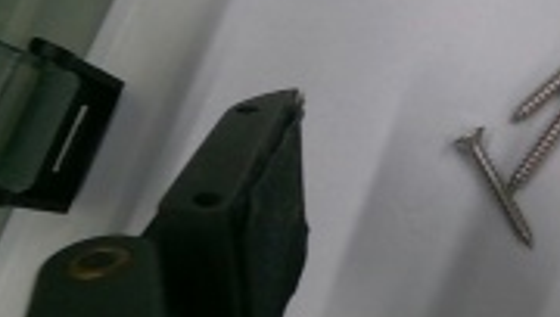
(1) If you measured straight from the point at (518, 166) to the point at (60, 35) with a ruler, what would you get?
Solution: 8.7 cm.
(2) Determine the distance from the point at (415, 73) to the point at (362, 110).
Solution: 1.3 cm.
(3) Find the distance between the point at (490, 175) and the camera.
Solution: 12.4 cm.
(4) What's the spatial distance between the point at (490, 175) and the point at (471, 281)?
Solution: 2.0 cm.
(5) How far into the scene is the point at (471, 281), counting from the camera?
Solution: 12.4 cm.
(6) Estimate how far from the lens the point at (60, 35) is.
Solution: 13.0 cm.
